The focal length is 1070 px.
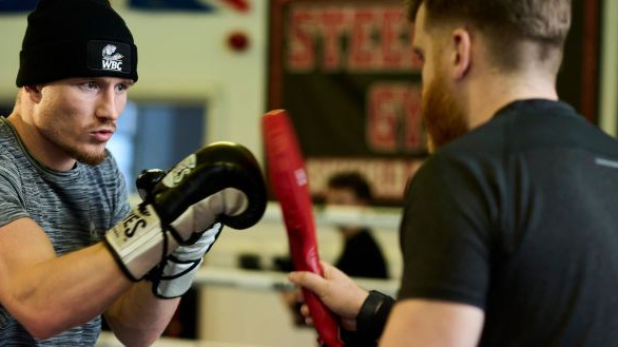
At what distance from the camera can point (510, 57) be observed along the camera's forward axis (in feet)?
4.53

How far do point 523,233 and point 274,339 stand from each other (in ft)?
13.4

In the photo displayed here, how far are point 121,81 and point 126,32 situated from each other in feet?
0.30

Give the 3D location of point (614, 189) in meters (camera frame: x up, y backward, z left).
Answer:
(-0.02, -1.33, -0.38)

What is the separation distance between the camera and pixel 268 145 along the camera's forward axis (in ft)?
5.36

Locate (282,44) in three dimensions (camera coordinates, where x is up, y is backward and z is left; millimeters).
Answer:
(629, -5257, 132)

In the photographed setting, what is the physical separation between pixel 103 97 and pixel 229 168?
39cm

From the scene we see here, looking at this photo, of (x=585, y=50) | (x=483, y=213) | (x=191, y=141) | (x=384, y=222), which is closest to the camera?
(x=483, y=213)

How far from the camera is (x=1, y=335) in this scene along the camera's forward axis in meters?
1.78

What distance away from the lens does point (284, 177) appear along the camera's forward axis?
1.62 metres

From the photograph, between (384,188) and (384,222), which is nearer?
(384,222)

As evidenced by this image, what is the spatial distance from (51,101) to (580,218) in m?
1.00

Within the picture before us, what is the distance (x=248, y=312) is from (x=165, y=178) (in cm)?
372

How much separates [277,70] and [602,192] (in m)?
4.00

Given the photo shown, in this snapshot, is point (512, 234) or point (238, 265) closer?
point (512, 234)

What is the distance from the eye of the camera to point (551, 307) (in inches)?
50.2

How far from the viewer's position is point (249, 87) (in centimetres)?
532

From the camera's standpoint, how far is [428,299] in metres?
1.24

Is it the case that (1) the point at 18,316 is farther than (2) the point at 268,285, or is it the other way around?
(2) the point at 268,285

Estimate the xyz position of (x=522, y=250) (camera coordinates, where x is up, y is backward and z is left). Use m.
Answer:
(-0.09, -1.26, -0.25)

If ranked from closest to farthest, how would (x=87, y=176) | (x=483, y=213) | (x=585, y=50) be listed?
1. (x=483, y=213)
2. (x=87, y=176)
3. (x=585, y=50)

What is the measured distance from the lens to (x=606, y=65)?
4.90 m

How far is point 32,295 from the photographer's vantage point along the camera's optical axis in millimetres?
1543
